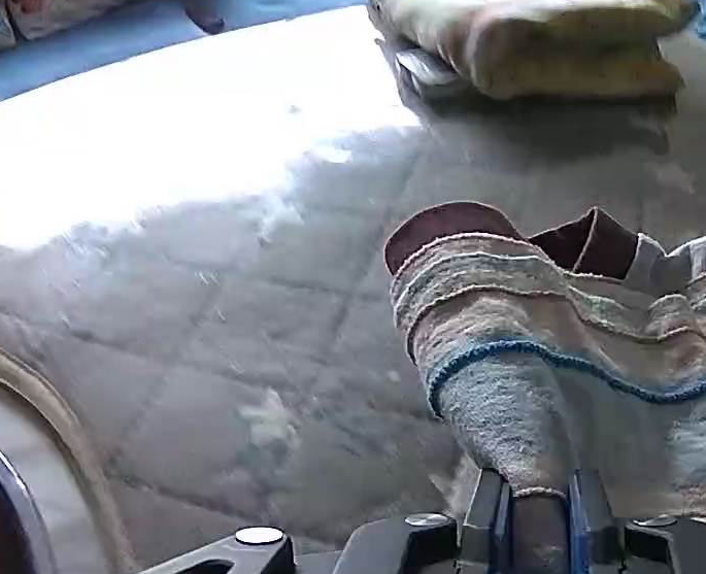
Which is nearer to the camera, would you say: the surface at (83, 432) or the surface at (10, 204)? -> The surface at (83, 432).
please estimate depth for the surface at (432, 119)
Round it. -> 0.41 m.
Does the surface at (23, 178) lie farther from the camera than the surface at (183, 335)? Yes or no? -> Yes.
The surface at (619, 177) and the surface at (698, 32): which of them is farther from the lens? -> The surface at (698, 32).
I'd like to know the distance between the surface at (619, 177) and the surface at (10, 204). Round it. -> 0.31 m.
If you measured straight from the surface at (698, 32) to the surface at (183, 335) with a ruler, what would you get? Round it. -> 1.35 m.
